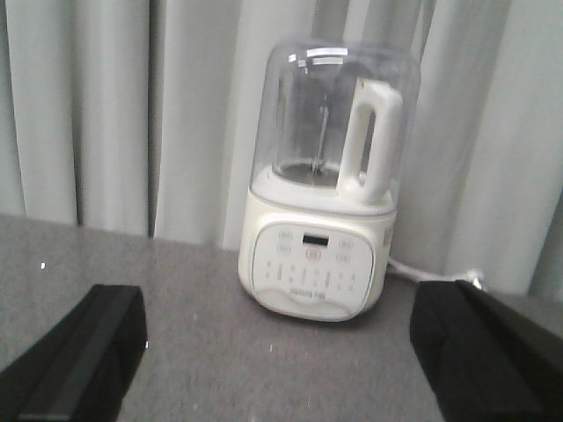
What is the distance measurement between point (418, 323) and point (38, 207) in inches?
32.16

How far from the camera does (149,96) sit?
0.70 metres

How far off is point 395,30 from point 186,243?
47.5 cm

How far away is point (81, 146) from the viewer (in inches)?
29.61

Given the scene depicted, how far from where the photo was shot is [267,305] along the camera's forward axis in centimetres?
56.1

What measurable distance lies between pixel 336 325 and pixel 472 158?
332mm

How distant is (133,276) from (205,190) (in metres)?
0.18

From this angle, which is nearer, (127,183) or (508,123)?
(508,123)

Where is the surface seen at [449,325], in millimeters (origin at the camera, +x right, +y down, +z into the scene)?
(34, 26, 90)

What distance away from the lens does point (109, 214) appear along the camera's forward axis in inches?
30.32

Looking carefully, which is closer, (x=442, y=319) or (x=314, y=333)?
(x=442, y=319)

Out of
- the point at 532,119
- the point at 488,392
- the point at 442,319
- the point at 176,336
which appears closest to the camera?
the point at 488,392

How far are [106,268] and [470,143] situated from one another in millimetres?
578

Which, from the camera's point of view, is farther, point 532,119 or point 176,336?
point 532,119

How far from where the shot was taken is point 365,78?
0.52 m

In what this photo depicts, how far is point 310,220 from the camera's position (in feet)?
1.69

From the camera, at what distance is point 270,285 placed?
549 millimetres

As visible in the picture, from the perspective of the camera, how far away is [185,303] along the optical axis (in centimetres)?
59.2

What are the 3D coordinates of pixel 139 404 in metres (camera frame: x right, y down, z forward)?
(-0.139, 0.205, 0.433)

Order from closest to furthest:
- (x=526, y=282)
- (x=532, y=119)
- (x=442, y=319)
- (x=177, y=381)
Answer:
(x=442, y=319), (x=177, y=381), (x=532, y=119), (x=526, y=282)

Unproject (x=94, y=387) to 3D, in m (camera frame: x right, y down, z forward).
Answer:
(-0.032, 0.033, 0.077)

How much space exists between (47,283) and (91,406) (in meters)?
0.61

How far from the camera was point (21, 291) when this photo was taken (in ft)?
1.91
